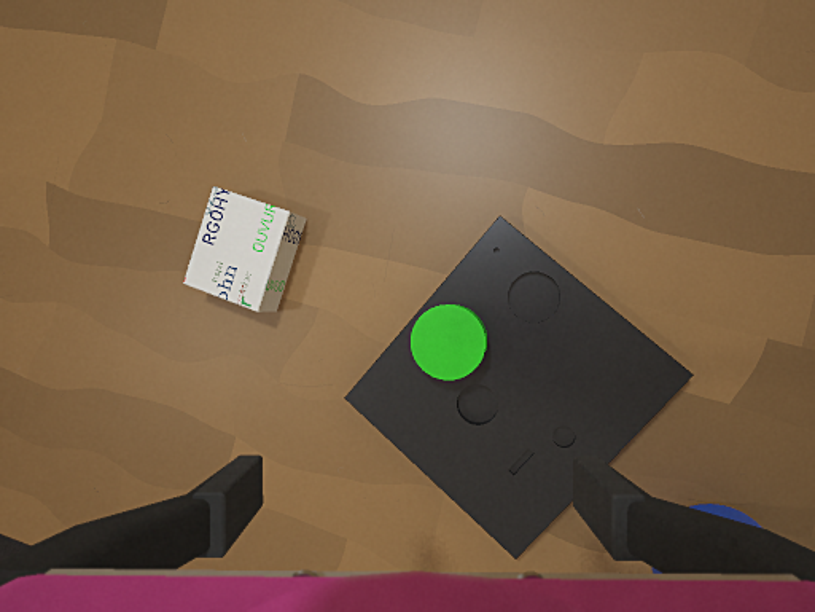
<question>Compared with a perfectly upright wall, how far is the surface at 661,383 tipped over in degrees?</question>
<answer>90 degrees</answer>
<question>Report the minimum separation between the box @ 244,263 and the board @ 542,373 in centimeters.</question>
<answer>8 centimetres</answer>
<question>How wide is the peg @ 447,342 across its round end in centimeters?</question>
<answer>5 centimetres</answer>
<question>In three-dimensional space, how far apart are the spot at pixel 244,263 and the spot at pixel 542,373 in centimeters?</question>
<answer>22 centimetres</answer>
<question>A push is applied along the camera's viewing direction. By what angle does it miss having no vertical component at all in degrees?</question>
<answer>79 degrees</answer>
